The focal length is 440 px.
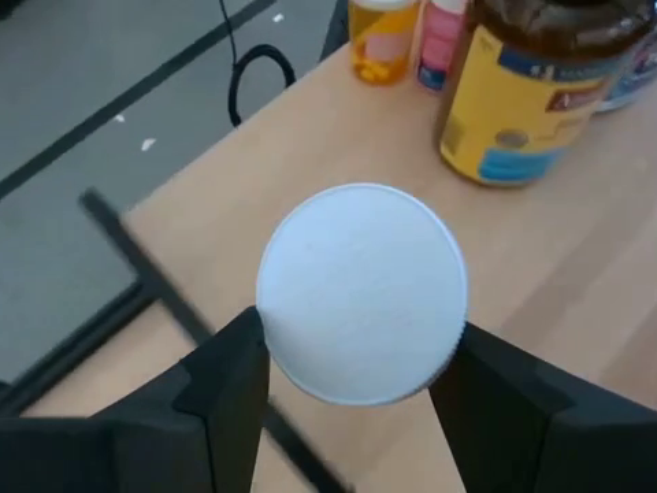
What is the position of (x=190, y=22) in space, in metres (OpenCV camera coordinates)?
(-0.548, -0.890, 1.736)

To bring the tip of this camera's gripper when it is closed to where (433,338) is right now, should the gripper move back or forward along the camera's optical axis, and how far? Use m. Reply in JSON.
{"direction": "back", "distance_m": 0.023}

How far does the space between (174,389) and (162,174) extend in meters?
1.514

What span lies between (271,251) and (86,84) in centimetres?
189.2

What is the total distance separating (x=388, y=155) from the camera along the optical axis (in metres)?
0.268

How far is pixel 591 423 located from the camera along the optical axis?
0.182 feet

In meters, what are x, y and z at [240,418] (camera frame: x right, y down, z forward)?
(-0.015, 0.030, 0.076)

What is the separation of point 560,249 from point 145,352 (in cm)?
31.9

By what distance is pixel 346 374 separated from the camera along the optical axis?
0.089m

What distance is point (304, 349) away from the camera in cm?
9.1

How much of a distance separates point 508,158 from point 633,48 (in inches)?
2.66

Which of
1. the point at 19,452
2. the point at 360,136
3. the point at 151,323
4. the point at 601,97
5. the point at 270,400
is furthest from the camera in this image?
the point at 151,323

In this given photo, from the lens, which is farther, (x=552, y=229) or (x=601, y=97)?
(x=552, y=229)

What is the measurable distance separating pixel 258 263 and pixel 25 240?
58.43 inches

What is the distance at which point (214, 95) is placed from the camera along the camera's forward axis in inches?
62.34

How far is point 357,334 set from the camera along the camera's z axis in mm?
89

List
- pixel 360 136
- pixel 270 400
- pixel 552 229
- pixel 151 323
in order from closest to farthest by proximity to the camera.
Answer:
pixel 270 400
pixel 552 229
pixel 360 136
pixel 151 323

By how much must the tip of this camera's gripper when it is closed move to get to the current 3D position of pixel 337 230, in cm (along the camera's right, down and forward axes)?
(-0.3, -2.3, -1.7)

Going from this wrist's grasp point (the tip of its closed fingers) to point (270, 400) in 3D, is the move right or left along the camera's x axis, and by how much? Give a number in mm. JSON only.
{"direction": "left", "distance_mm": 34}

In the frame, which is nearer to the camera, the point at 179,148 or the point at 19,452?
the point at 19,452

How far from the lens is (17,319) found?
4.189 ft

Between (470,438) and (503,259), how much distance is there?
0.568 feet

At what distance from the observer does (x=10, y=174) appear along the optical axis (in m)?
1.492

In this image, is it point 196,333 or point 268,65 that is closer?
point 196,333

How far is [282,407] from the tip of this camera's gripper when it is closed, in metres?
0.129

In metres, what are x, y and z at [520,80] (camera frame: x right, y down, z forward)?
(0.078, -0.068, 0.184)

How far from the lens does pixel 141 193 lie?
143.1 centimetres
